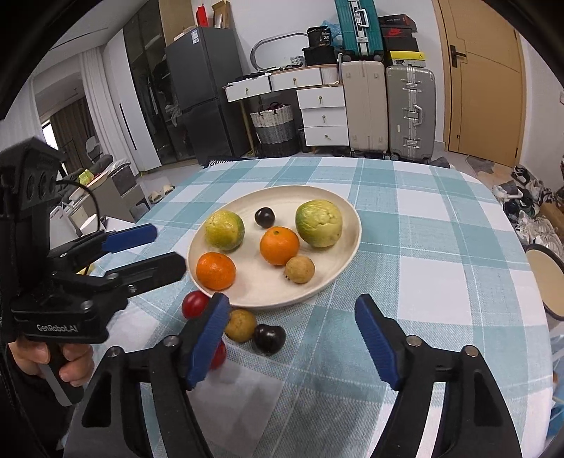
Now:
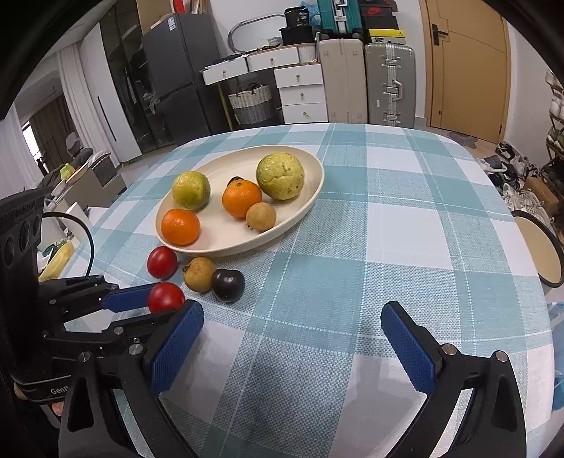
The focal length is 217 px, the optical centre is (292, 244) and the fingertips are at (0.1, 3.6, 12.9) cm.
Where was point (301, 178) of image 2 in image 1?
[340, 226]
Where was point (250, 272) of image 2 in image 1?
[290, 326]
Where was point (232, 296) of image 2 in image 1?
[273, 349]
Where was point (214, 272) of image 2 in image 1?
[256, 327]
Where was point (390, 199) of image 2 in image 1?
[420, 252]
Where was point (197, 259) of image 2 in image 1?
[238, 311]
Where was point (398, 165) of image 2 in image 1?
[426, 212]
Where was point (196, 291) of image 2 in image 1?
[236, 341]
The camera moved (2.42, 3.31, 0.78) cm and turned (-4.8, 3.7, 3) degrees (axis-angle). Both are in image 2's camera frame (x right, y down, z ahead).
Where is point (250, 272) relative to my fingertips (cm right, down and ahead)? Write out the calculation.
Same point in image 1: (290, 326)
Lens distortion: too large to triangulate
Estimated depth ≈ 18.4 cm
Right of the camera = (x - centre x) * depth / focal length = (250 - 292) * 18.4 / 217 = -3.6 cm
Down from the camera = (y - centre y) * depth / focal length = (272 - 244) * 18.4 / 217 = 2.4 cm
Offset = (right, down, depth) - fingertips = (-3.6, 2.4, 18.4) - (0.1, 3.6, 12.9) = (-3.7, -1.2, 5.5) cm
Is that point where the fingertips would close? no
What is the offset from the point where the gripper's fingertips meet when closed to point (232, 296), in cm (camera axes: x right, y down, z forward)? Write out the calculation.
Same point in image 1: (273, 349)
Lens distortion: too large to triangulate
Estimated depth ≈ 15.6 cm
Right of the camera ≈ -4.6 cm
Down from the camera ≈ 3.9 cm
Offset = (right, down, depth) - fingertips = (-4.6, 3.9, 15.6) - (0.1, 3.6, 12.9) = (-4.7, 0.3, 2.7) cm
Is that point where the fingertips would close? no
